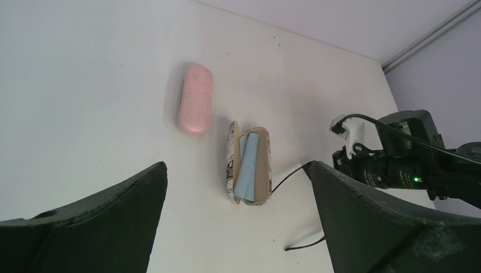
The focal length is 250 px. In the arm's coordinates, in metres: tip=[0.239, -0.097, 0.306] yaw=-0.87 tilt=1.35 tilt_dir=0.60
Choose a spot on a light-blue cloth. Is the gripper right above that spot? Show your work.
Light-blue cloth: pixel (246, 178)
Going straight down, the gripper lands at: (166, 223)
Offset right in the picture ≈ 0.135 m
Offset up in the picture ≈ 0.085 m
Picture right, in the arm's axes = (cos(yaw), sin(yaw)) = (cos(-0.87), sin(-0.87)) = (0.645, -0.764)
Picture up, in the arm's axes = (-sin(yaw), cos(yaw)) = (0.764, 0.645)
Move = offset right × picture right + offset up × picture up = 0.135 × (0.645, -0.764) + 0.085 × (0.764, 0.645) = (0.152, -0.048) m
Target = tip + move = (0.239, -0.097) + (0.152, -0.048) = (0.391, -0.145) m
Length of the move = √(0.152² + (-0.048)²) = 0.159 m
Lined up (within 0.02 m)? 0.159 ≥ 0.02, so no
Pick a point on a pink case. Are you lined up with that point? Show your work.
Pink case: pixel (195, 99)
Going straight down, the gripper lands at: (166, 223)
Offset right in the picture ≈ 0.022 m
Offset up in the picture ≈ 0.221 m
Picture right, in the arm's axes = (cos(yaw), sin(yaw)) = (cos(-0.87), sin(-0.87)) = (0.645, -0.764)
Picture up, in the arm's axes = (-sin(yaw), cos(yaw)) = (0.764, 0.645)
Move = offset right × picture right + offset up × picture up = 0.022 × (0.645, -0.764) + 0.221 × (0.764, 0.645) = (0.183, 0.126) m
Target = tip + move = (0.239, -0.097) + (0.183, 0.126) = (0.422, 0.029) m
Length of the move = √(0.183² + 0.126²) = 0.222 m
Lined up (within 0.02 m)? 0.222 ≥ 0.02, so no
